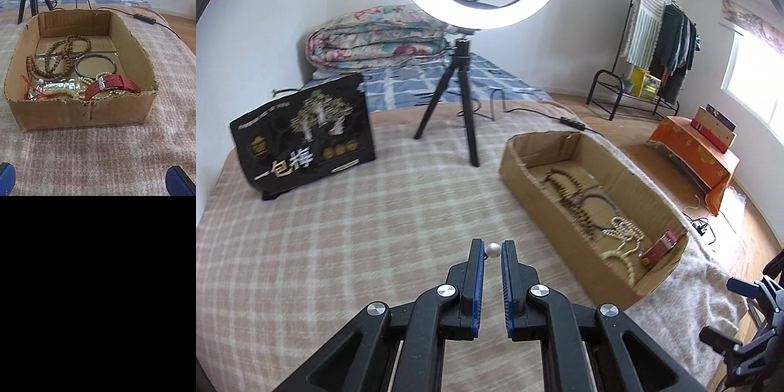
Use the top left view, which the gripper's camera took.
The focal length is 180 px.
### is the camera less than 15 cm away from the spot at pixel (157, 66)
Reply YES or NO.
NO

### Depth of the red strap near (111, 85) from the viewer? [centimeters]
18.6 cm

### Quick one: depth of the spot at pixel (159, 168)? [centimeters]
18.3 cm

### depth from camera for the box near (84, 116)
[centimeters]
19.1 cm

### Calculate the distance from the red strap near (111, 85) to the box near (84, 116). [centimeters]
4.3 cm

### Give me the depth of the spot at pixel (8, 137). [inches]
8.0 in

